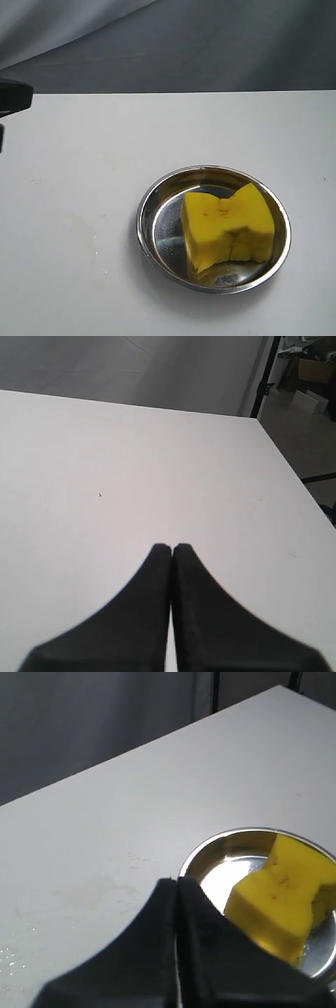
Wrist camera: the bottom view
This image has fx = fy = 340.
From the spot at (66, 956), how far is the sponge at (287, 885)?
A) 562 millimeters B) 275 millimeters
B
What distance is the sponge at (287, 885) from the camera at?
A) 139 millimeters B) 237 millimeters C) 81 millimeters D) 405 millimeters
D
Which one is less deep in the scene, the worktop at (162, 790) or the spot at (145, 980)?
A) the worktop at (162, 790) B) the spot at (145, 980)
B
